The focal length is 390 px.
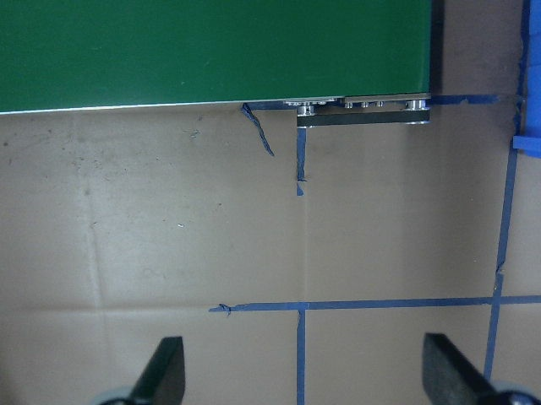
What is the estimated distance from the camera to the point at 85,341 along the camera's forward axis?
0.491 m

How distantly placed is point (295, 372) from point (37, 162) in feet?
1.306

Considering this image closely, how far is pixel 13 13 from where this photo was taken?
344 mm

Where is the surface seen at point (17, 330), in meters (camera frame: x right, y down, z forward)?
(-0.318, 0.160, 0.487)

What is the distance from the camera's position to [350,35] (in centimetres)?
34.8

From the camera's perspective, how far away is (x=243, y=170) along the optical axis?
1.461 feet

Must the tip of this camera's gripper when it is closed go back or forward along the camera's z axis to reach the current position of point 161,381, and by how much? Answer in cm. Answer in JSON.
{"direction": "back", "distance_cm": 4.2}

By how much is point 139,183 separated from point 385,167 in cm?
27.9

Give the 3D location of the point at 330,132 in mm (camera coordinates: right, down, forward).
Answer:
(64, -77, 436)

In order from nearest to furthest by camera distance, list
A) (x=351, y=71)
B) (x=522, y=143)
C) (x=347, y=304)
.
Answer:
(x=351, y=71), (x=522, y=143), (x=347, y=304)

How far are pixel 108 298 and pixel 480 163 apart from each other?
0.465 metres

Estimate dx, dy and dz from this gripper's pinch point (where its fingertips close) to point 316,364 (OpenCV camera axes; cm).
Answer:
(4.4, 14.7, 33.8)

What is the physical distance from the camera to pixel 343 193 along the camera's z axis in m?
0.451

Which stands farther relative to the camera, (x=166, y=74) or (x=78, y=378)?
(x=78, y=378)

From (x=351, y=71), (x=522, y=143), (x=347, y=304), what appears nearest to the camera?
(x=351, y=71)

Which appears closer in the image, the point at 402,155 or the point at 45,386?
the point at 402,155

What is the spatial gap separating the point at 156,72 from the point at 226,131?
0.342ft

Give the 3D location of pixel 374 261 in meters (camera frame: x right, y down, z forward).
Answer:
(0.122, 0.070, 0.469)

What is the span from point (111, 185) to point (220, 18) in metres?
0.223

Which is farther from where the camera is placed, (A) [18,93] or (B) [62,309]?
(B) [62,309]

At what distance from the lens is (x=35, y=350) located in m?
0.493

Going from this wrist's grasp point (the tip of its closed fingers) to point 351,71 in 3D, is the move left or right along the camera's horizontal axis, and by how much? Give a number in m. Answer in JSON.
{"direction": "right", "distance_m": 0.059}

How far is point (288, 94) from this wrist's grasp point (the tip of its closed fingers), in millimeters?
252

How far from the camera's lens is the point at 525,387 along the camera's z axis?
0.507 meters

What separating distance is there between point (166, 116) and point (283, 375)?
35.0 cm

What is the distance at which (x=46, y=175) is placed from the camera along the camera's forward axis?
445mm

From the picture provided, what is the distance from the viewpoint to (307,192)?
451 millimetres
